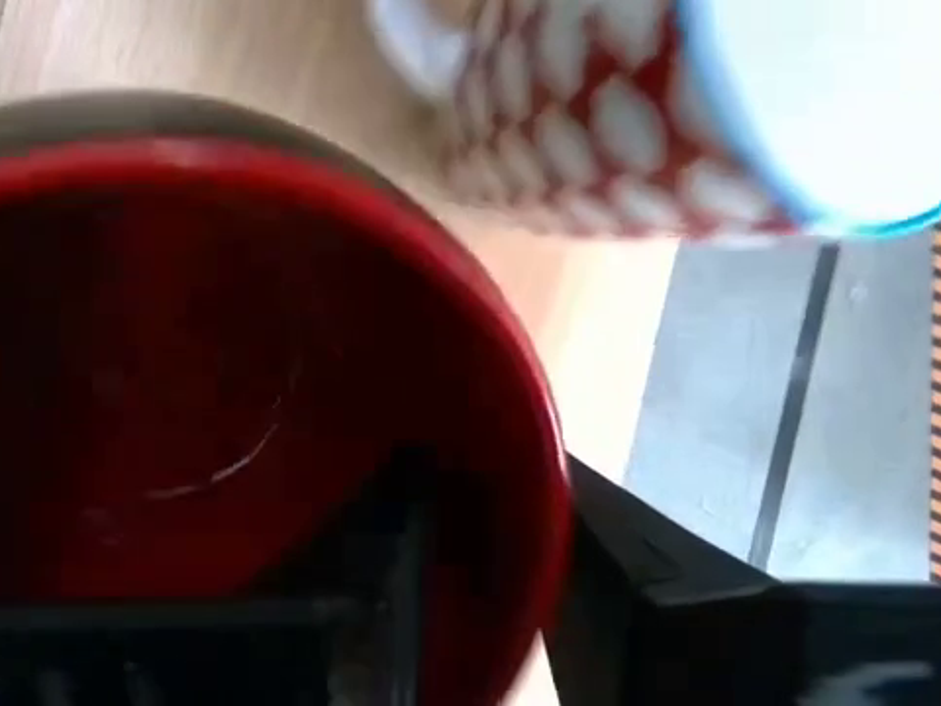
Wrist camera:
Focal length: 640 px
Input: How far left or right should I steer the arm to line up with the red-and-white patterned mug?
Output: Right by 0.030 m
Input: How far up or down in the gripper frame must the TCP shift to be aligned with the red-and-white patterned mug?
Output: Up by 0.055 m
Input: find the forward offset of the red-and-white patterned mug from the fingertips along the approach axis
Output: 0.005 m
